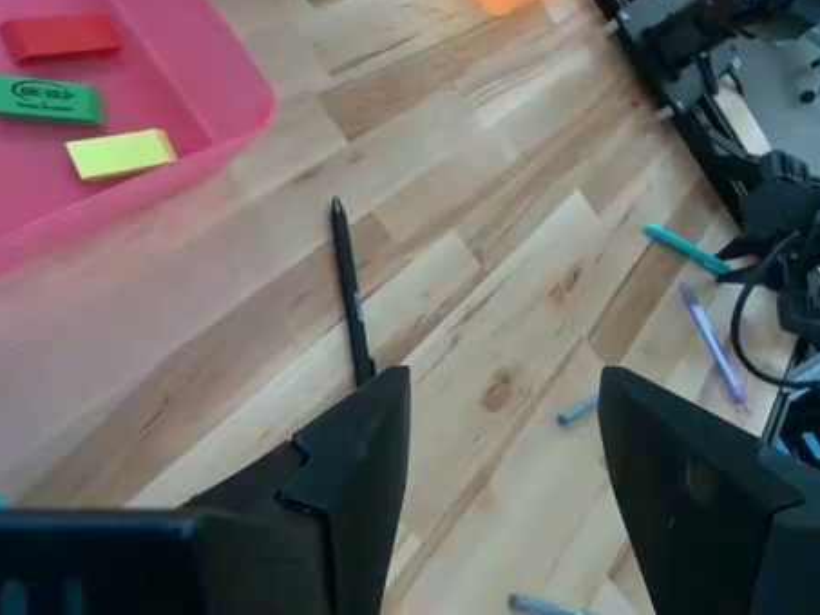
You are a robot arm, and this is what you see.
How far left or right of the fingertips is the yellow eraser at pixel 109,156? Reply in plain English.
Close to 19.1 centimetres left.

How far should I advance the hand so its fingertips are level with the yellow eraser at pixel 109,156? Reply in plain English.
Roughly 20.7 centimetres ahead of the tips.

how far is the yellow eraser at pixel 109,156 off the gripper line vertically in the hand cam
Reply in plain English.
Shift 2.0 centimetres up to line up.

